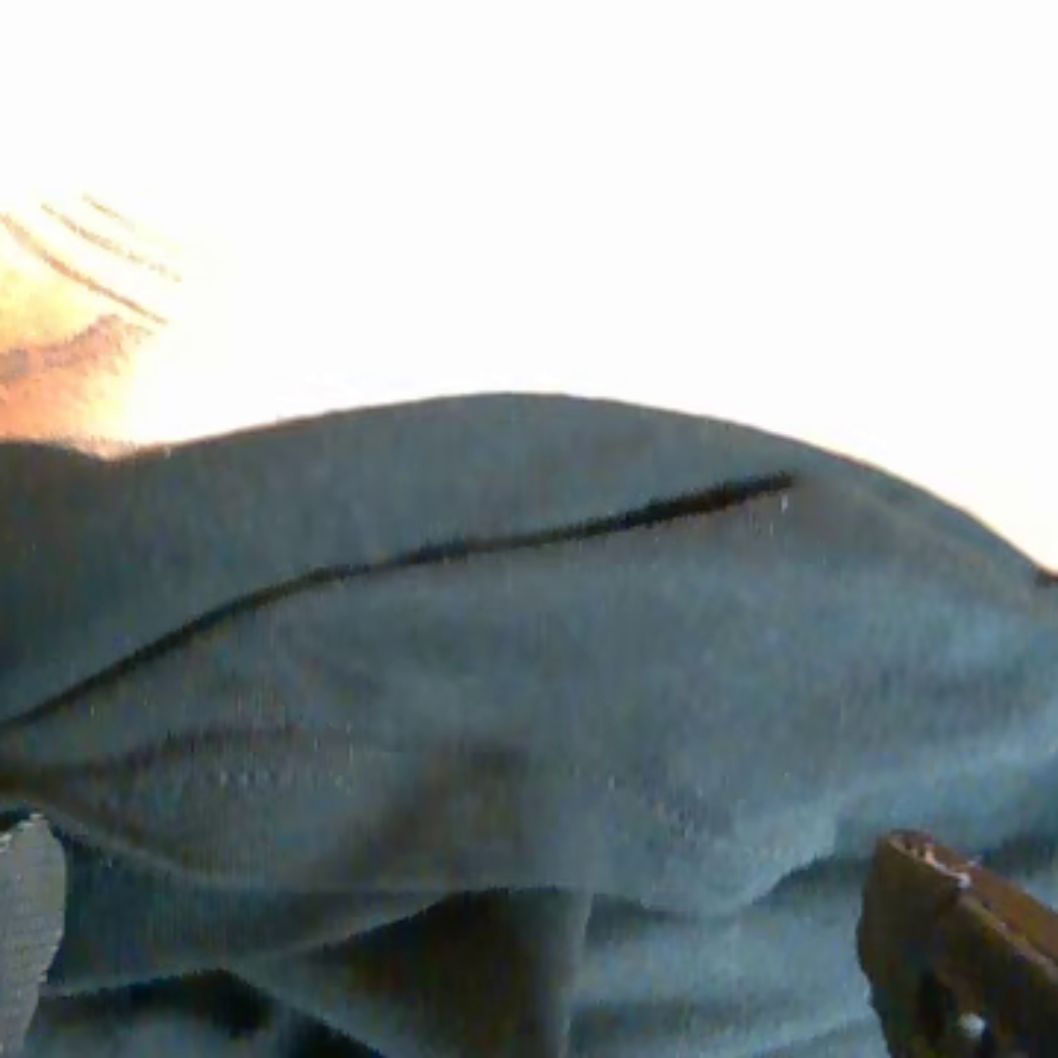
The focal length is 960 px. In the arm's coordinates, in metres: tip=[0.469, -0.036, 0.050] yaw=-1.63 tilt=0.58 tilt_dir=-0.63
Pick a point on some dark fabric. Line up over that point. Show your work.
Dark fabric: pixel (474, 689)
Where the gripper would land: (373, 786)
Gap right in the image ≈ 0.014 m
Gap up in the image ≈ 0.012 m
Image right, in the arm's axes = (cos(yaw), sin(yaw)) = (cos(-1.63), sin(-1.63)) = (-0.059, -0.998)
Image up, in the arm's axes = (-sin(yaw), cos(yaw)) = (0.998, -0.059)
Move = gap right × image right + gap up × image up = 0.014 × (-0.059, -0.998) + 0.012 × (0.998, -0.059) = (0.011, -0.015) m
Goal = tip + move = (0.469, -0.036) + (0.011, -0.015) = (0.480, -0.051) m
Length of the move = √(0.011² + (-0.015)²) = 0.019 m
Lined up already (within 0.02 m)? 0.019 < 0.02, so yes
